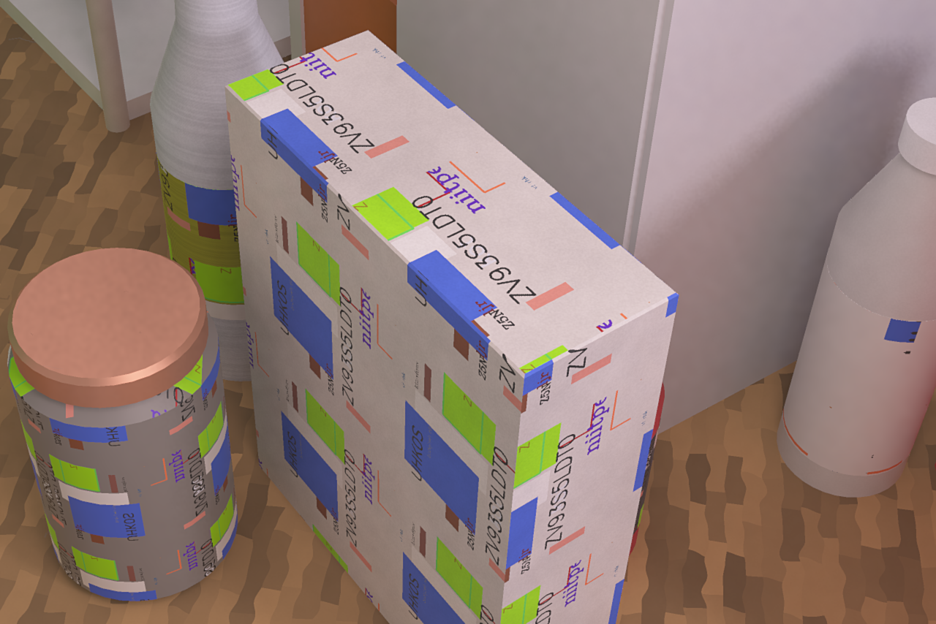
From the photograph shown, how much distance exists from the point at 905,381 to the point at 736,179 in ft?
0.36

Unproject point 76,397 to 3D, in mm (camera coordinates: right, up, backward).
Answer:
(-135, -29, -524)

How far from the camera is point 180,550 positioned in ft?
1.94

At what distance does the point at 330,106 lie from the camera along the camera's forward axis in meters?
0.51

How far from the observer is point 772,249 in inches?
25.24

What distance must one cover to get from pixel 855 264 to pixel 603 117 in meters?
0.12

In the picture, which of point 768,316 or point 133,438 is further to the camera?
point 768,316

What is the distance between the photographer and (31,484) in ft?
2.14

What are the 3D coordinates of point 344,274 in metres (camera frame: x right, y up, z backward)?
(-0.040, 0.012, -0.500)

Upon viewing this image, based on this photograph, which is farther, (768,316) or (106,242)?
(106,242)

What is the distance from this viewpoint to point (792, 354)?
0.71 meters

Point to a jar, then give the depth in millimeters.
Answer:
(125,421), 531 millimeters

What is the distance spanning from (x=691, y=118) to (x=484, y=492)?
0.16 meters

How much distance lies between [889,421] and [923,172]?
0.395 ft

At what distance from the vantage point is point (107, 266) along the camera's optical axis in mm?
558

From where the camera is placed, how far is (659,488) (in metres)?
0.66

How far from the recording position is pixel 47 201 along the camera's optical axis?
779 millimetres

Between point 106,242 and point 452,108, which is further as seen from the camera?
point 106,242
